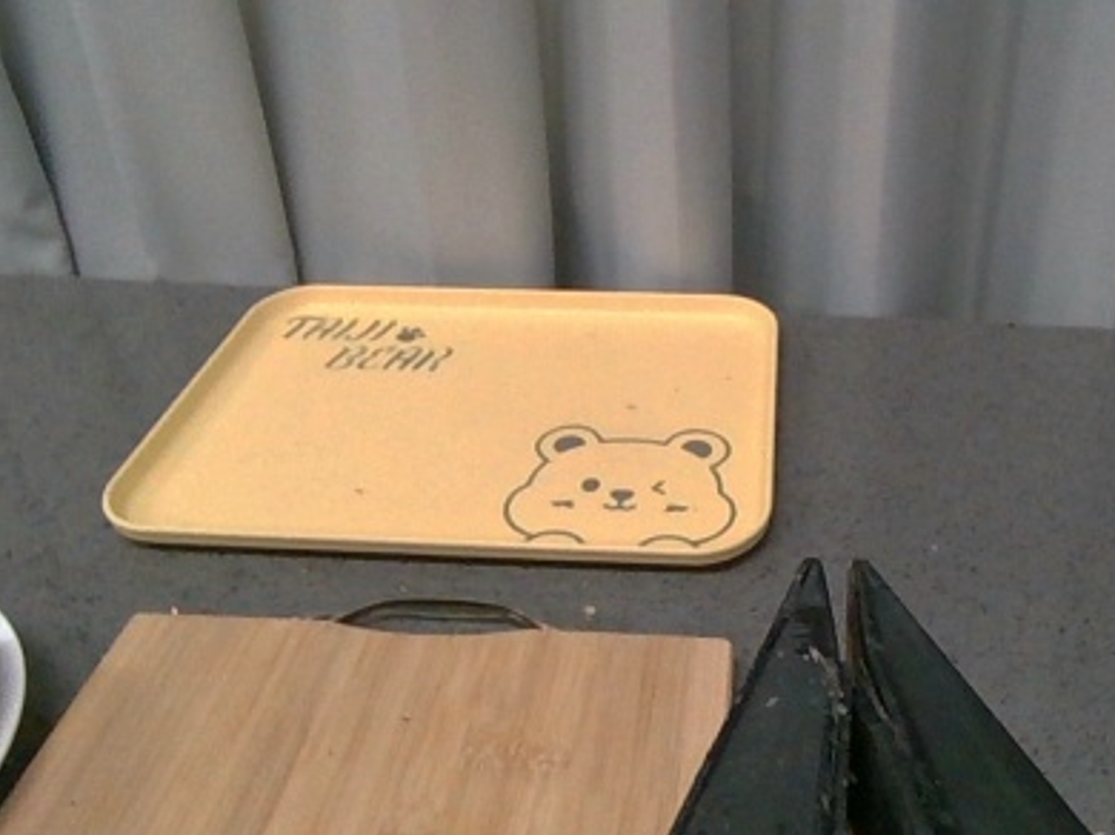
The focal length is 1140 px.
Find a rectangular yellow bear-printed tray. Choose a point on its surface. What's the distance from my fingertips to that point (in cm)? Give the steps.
Where the fingertips would meet: at (799, 590), depth: about 10.0 cm
Rectangular yellow bear-printed tray: at (584, 427), depth: about 58.9 cm
Ahead = object depth - fingertip depth = 58.9 - 10.0 = 48.9 cm
Right of the fingertips: about -7.3 cm
Down from the fingertips: about 2.6 cm
Total distance = sqrt(ahead^2 + right^2 + down^2) = sqrt(48.9^2 + (-7.3)^2 + 2.6^2) = 49.5 cm
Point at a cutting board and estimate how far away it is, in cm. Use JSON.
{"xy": [293, 813], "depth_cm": 37.3}
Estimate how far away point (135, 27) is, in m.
0.616
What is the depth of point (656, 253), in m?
0.697
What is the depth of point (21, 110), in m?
0.696
